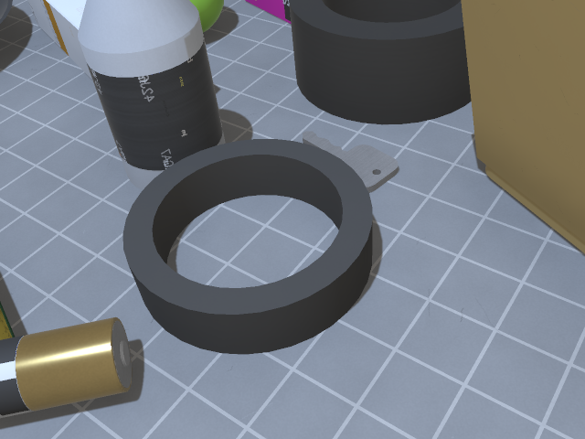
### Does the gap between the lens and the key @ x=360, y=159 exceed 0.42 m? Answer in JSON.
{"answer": false}

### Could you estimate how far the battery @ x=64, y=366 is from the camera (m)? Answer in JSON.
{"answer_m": 0.197}

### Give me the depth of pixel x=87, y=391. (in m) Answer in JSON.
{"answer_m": 0.200}

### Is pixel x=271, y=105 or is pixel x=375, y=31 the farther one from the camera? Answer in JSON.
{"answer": "pixel x=271, y=105"}

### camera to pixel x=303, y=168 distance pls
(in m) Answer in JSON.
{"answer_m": 0.264}

